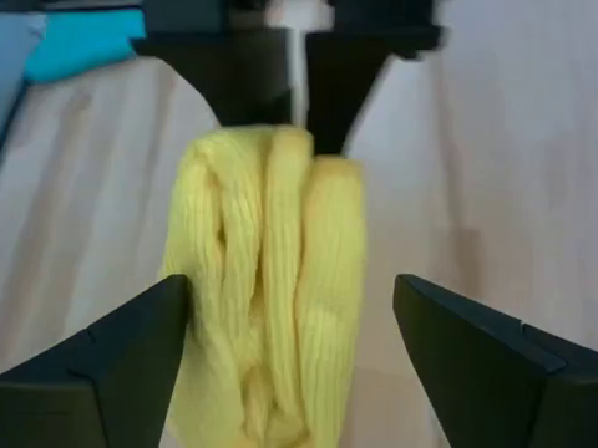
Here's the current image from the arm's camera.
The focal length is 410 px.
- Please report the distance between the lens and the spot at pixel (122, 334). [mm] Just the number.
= 67
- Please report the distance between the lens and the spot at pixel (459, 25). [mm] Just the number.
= 237
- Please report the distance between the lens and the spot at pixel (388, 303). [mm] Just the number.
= 192
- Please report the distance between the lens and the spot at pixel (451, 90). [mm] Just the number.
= 222
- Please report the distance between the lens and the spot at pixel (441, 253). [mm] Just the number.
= 192
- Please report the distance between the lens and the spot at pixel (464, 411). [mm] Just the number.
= 82
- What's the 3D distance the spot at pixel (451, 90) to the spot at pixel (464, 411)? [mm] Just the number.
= 183
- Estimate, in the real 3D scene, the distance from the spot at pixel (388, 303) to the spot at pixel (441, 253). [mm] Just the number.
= 34
